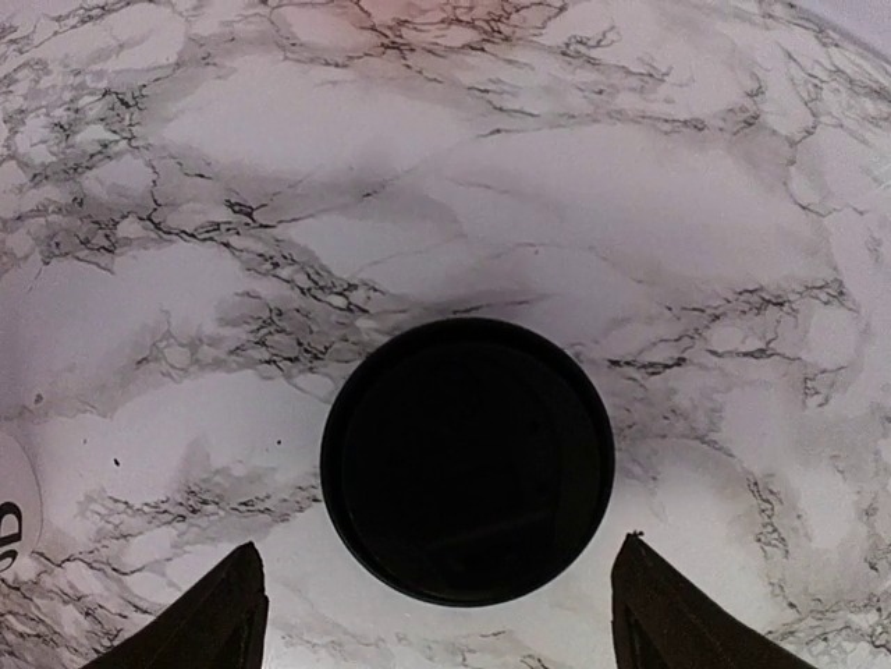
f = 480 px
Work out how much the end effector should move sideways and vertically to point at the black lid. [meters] right by 0.008 meters, up by 0.002 meters
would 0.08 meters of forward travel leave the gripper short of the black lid nope
